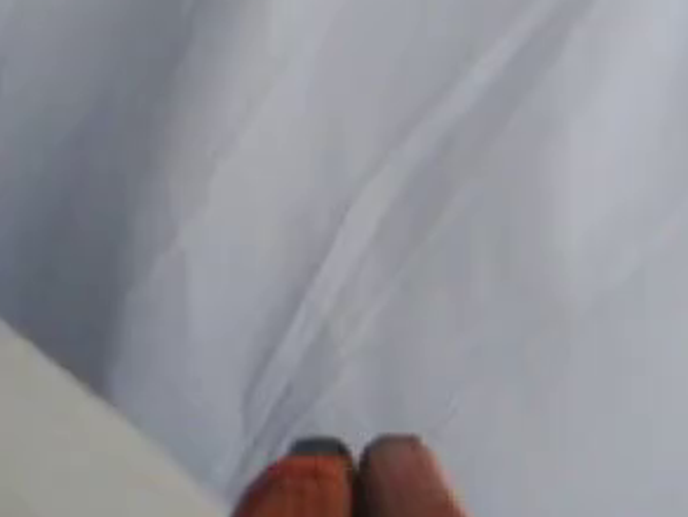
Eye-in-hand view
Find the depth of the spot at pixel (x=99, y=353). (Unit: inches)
35.5 in.

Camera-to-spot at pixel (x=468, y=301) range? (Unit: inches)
35.0 in.

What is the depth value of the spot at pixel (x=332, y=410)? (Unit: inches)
36.1 in.

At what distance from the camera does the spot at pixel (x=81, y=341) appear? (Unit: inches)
35.6 in.

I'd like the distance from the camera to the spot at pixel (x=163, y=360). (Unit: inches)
35.7 in.

